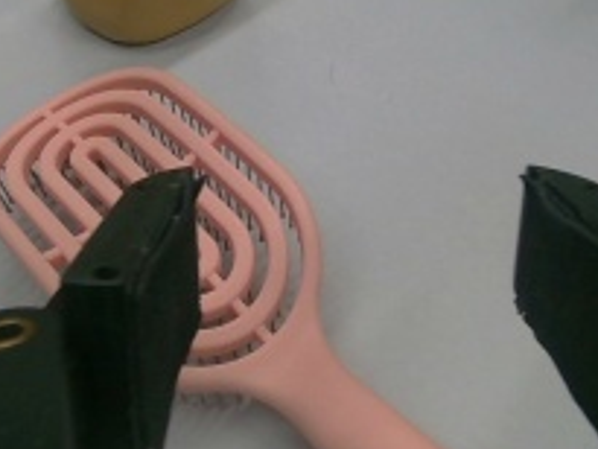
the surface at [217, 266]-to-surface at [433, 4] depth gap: 12 centimetres.
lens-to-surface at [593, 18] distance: 31 centimetres.
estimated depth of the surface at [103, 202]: 19 centimetres.
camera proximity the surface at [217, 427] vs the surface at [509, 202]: The surface at [217, 427].
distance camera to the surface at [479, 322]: 21 centimetres.
